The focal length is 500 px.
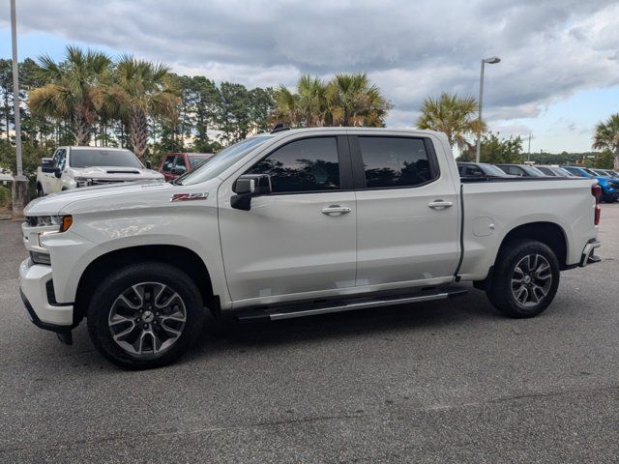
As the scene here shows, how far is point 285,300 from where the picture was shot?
4.32 meters

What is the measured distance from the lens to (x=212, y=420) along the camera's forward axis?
3107 millimetres

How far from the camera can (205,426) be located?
3035mm

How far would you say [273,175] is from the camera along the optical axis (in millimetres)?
4258

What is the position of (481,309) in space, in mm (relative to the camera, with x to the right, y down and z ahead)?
(1907, 865, 5590)

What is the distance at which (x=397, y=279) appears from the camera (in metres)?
4.67

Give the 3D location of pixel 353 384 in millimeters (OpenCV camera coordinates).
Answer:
(317, 1096, 3621)

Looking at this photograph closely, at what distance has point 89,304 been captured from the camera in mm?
3748

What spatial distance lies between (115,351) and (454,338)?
2.90 m

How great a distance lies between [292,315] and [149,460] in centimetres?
171

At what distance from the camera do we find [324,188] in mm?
4379

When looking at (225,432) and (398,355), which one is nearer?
(225,432)

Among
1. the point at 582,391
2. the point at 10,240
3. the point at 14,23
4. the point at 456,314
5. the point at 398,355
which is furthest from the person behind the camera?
the point at 14,23

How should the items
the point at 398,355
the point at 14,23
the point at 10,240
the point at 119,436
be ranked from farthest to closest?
the point at 14,23 → the point at 10,240 → the point at 398,355 → the point at 119,436

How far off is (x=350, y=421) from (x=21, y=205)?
45.1 ft

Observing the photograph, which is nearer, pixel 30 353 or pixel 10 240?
pixel 30 353

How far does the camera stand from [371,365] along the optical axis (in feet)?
13.0

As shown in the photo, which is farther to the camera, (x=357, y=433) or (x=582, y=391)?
(x=582, y=391)

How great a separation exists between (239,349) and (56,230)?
175 centimetres

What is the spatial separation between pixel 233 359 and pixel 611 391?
2793mm

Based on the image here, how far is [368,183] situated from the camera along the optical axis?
4.54m

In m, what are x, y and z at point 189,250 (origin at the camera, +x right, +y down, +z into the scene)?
(-0.97, 0.15, 4.04)

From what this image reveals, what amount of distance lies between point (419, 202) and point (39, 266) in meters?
3.19
